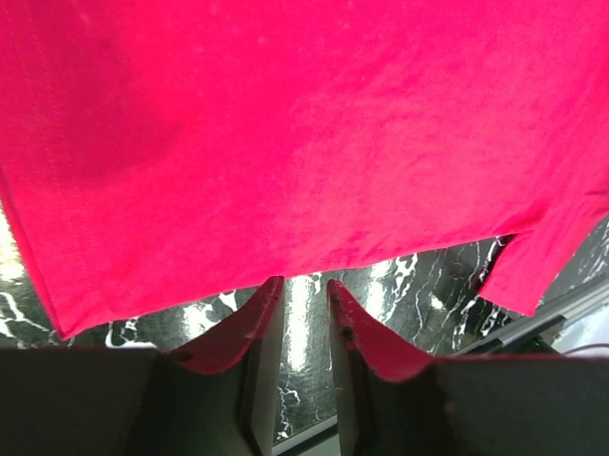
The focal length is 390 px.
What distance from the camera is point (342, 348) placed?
0.258 feet

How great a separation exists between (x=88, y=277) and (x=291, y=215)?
115 millimetres

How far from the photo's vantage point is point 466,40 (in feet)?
0.810

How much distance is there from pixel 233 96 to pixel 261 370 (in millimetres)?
155

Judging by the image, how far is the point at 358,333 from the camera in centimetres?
8.9

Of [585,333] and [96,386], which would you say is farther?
[585,333]

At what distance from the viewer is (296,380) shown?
33.3cm

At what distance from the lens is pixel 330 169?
240 mm

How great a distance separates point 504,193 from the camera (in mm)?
357

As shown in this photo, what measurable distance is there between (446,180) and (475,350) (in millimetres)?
316

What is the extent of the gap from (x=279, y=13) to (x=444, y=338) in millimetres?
389

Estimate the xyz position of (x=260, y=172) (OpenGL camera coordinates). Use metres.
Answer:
(-0.024, 0.031, -0.216)

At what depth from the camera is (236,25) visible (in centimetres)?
17.5

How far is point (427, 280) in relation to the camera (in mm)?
364

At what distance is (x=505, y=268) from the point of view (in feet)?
1.419

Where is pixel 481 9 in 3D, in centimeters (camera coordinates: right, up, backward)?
(11.1, 13.7, -24.1)

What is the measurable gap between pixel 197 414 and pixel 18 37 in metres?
0.161

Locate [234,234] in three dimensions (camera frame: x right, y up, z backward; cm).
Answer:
(-4.0, -0.4, -22.7)

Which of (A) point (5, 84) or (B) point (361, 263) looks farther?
(B) point (361, 263)

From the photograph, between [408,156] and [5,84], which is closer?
[5,84]

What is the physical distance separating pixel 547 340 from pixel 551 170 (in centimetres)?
38.7

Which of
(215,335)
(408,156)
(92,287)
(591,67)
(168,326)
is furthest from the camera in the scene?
(591,67)

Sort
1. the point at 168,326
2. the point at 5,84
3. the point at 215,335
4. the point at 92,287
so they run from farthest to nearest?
the point at 168,326
the point at 92,287
the point at 5,84
the point at 215,335
